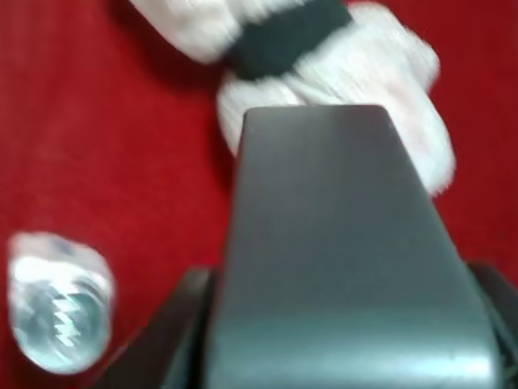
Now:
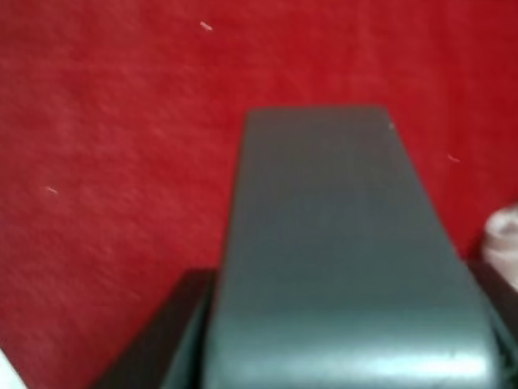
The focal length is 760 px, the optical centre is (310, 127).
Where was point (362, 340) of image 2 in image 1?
moved
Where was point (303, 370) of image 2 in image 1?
moved
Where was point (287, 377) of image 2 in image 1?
moved
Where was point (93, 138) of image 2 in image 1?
out of view
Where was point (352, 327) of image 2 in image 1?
moved
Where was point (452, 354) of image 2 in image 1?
moved
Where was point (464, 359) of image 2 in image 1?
moved
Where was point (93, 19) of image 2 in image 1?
out of view
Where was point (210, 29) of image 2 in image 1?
out of view
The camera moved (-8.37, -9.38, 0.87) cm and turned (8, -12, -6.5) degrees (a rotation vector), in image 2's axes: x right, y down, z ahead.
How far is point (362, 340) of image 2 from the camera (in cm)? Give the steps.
Match in image 1: it moved, so can't triangulate
Depth by eye ≈ 8.8 cm
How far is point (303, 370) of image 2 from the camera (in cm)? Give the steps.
Match in image 1: it moved, so can't triangulate
Depth by eye ≈ 8.5 cm
